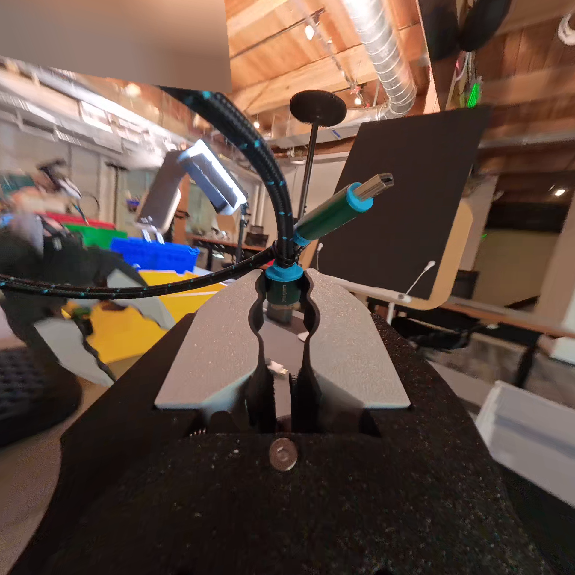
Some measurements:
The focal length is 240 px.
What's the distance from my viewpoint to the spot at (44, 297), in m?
0.219 m
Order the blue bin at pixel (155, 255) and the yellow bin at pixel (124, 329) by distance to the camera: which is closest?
the yellow bin
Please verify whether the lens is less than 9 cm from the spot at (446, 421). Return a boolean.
true
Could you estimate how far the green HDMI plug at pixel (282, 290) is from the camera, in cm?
12.5 cm
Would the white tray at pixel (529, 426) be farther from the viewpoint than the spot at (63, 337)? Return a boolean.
true
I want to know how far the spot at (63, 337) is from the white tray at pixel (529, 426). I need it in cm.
49.5 cm
